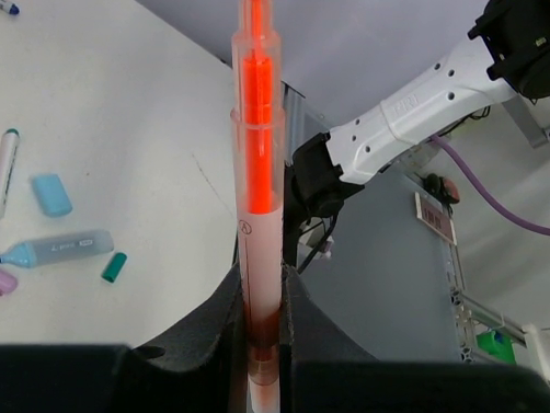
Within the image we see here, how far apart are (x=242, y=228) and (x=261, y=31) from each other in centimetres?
4.2

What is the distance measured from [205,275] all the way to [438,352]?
0.485 metres

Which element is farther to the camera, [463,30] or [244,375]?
[463,30]

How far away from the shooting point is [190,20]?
2.288 feet

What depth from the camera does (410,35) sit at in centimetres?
71.1

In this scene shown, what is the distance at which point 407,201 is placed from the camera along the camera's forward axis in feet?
3.023

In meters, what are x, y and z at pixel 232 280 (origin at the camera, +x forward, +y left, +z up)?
(0.123, 0.012, -0.022)

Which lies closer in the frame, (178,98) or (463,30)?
(178,98)

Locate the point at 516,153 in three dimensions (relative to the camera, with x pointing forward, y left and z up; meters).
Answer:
(1.019, -0.583, 0.127)

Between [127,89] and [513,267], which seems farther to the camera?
[513,267]

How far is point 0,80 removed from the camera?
446 mm

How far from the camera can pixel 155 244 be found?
1.563 feet

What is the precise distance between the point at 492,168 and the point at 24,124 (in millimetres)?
1011

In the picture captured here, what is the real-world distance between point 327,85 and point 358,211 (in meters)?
0.240

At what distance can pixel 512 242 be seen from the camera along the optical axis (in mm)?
1323

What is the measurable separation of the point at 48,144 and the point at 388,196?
63.2 centimetres

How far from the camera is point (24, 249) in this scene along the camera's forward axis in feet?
1.247

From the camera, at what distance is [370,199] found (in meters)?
0.823

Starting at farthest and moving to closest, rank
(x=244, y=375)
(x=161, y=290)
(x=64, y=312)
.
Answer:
(x=161, y=290), (x=64, y=312), (x=244, y=375)

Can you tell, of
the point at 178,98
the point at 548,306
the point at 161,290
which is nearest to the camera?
the point at 161,290

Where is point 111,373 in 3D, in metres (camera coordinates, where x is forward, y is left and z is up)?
(0.037, 0.014, -0.015)

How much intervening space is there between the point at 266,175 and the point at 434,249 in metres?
0.898

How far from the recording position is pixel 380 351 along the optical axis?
0.647 meters
